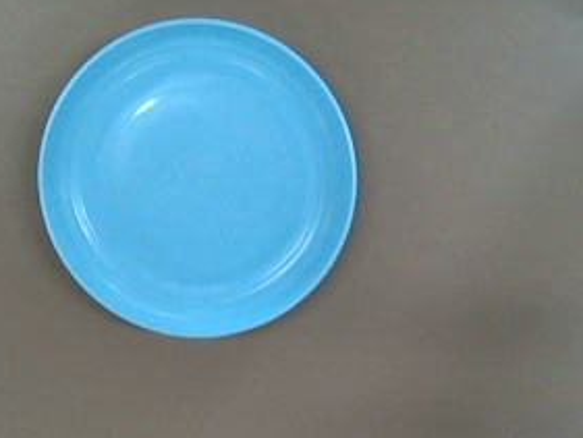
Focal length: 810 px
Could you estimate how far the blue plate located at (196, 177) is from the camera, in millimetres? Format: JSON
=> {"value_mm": 522}
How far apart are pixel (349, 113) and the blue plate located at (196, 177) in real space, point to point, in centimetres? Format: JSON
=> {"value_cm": 10.8}
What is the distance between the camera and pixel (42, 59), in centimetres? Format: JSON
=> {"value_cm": 51.2}
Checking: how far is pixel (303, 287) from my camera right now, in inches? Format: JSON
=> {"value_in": 20.8}
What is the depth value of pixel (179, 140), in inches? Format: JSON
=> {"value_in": 20.4}
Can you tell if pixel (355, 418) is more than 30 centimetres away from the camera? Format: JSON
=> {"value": true}
